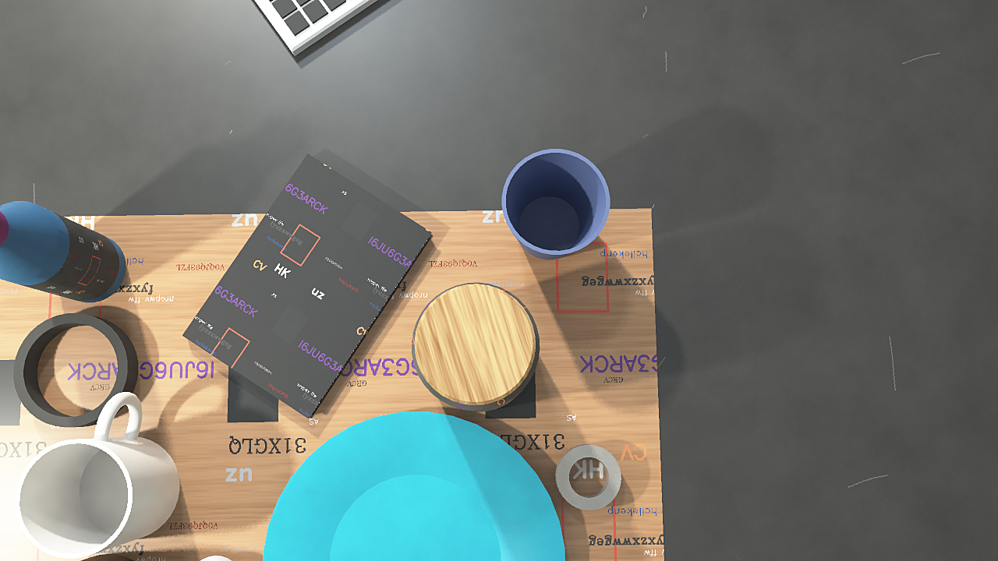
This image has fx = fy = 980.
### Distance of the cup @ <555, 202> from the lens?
0.830 m from the camera.

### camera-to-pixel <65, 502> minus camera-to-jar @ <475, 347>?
I'd say 0.105 m.

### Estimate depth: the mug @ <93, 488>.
Its depth is about 0.796 m.

